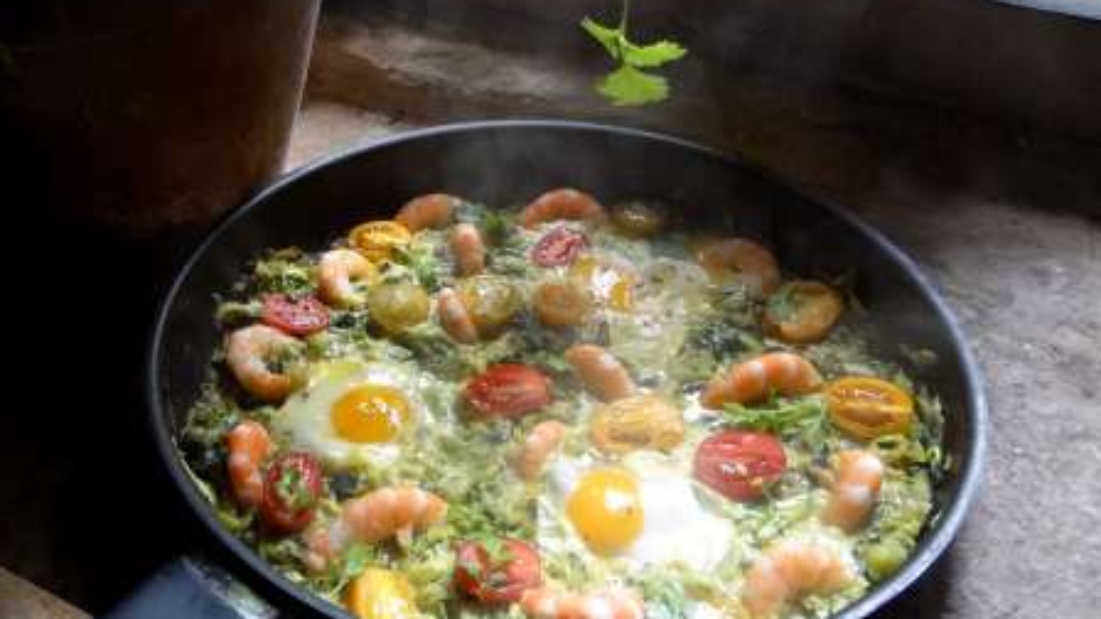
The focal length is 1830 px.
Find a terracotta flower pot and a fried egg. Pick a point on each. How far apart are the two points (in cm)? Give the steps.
Terracotta flower pot: pixel (121, 38), depth ≈ 66.9 cm
Fried egg: pixel (630, 512), depth ≈ 66.3 cm
Offset in the image plane ≈ 25.2 cm
Depth offset = 66.9 - 66.3 = 0.6 cm
Distance = √(offset in the image plane² + depth offset²) = √(25.2² + 0.6²) = 25.2 cm
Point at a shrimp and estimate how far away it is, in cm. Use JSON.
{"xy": [374, 521], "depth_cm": 66.2}
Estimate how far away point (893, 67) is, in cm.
85.3
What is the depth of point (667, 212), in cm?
78.3
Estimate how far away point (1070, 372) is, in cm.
72.9
